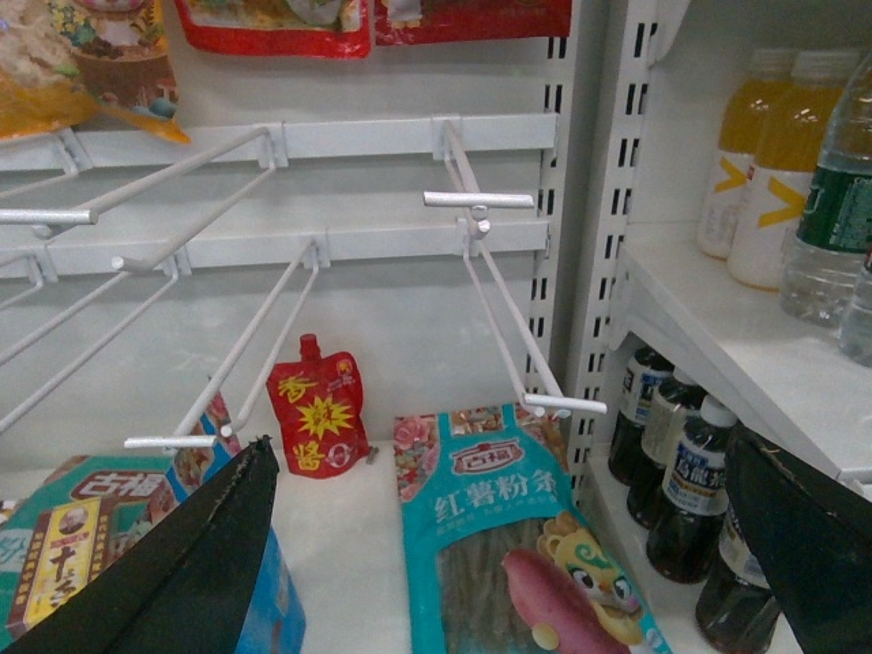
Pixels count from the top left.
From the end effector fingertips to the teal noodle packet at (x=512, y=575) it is 39.3 centimeters.
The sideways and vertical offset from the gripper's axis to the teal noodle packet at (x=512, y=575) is 4.6 centimeters to the right and 32.7 centimeters down.
